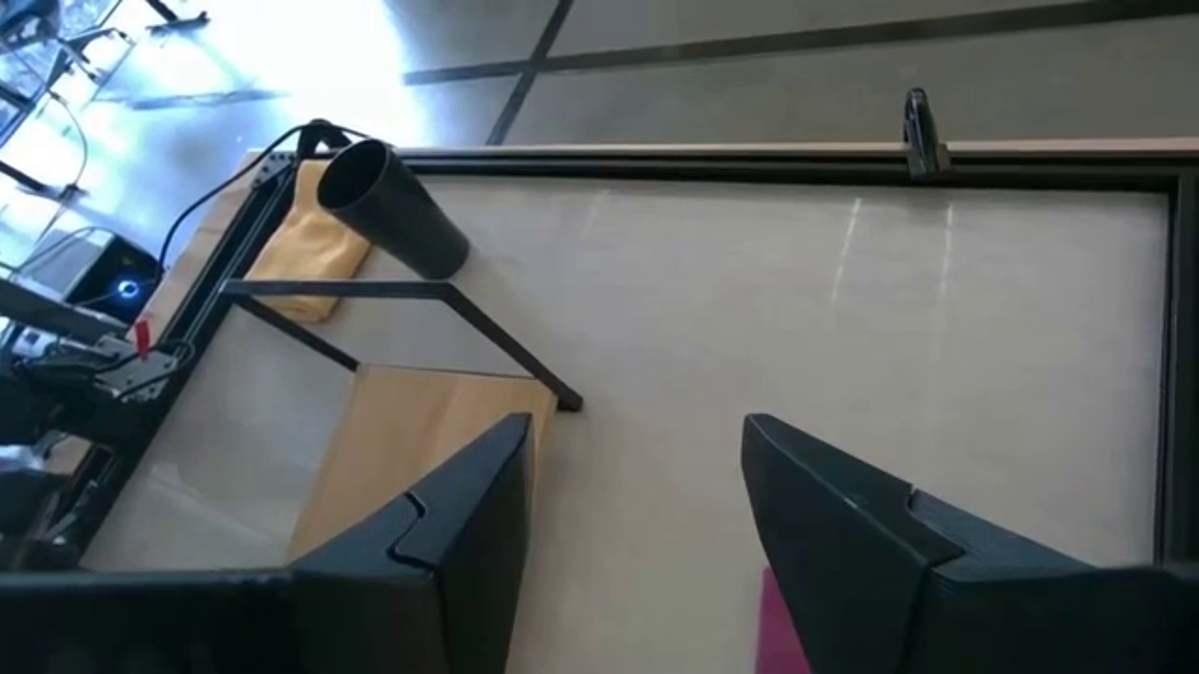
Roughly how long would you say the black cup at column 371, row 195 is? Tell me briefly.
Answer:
Tip to tip, the black cup at column 371, row 195 measures about 0.143 metres.
